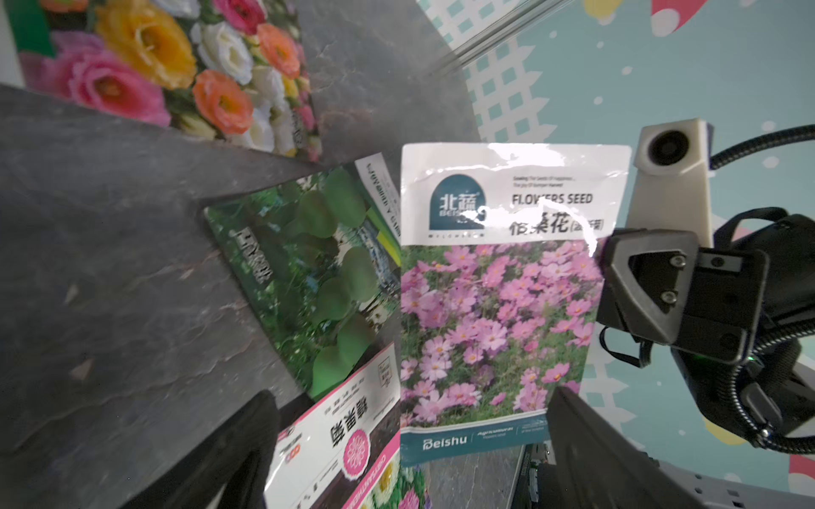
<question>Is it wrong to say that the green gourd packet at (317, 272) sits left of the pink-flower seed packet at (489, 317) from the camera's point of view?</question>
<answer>no</answer>
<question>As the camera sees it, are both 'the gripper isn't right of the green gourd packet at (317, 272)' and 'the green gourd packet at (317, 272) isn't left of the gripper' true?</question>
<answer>no</answer>
